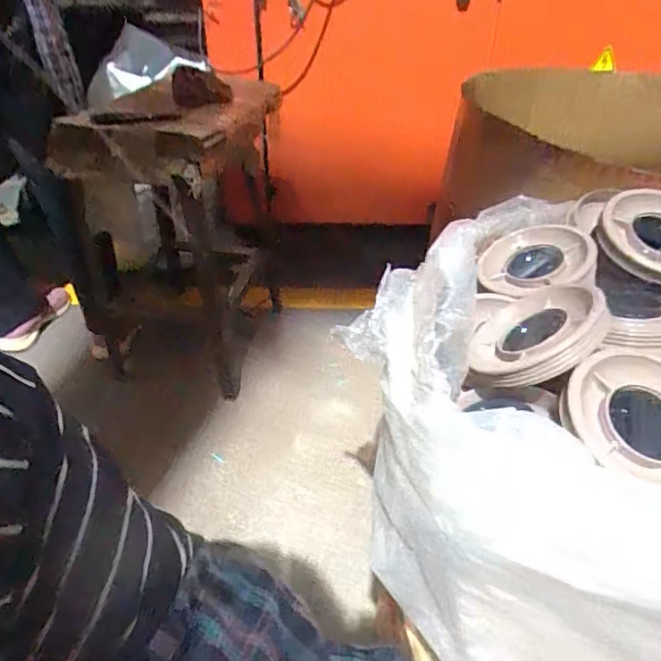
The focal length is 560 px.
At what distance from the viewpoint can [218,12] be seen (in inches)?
49.20

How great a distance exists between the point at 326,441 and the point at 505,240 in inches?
25.23

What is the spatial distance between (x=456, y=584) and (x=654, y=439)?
206mm

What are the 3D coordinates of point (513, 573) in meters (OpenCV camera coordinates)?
(0.112, 0.149, 0.343)

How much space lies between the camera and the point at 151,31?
1473 mm

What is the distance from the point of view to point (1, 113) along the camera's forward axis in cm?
113.5

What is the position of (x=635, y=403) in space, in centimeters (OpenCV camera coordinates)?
(24.4, 5.8, 44.9)

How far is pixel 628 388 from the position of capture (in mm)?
453

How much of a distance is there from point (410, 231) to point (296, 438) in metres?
0.775

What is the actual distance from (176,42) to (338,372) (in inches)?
37.76

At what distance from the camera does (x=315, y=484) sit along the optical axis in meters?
1.076

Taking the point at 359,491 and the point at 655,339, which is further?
the point at 359,491

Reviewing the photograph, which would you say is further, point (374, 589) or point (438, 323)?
point (374, 589)

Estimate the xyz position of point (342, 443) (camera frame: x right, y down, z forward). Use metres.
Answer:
(0.025, 0.237, 1.169)

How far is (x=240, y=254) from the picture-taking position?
1.499 metres

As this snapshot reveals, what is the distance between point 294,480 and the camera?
3.562 feet

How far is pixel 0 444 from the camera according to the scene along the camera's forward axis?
0.705 feet

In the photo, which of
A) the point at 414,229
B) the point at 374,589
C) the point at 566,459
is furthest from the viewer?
the point at 414,229

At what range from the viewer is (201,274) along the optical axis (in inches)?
57.55

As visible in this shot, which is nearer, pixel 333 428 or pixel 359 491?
pixel 359 491

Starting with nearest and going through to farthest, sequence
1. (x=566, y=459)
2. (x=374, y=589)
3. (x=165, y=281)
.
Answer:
(x=566, y=459) → (x=374, y=589) → (x=165, y=281)

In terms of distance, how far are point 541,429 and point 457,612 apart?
0.446ft

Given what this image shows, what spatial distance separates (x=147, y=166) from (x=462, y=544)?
0.803 m
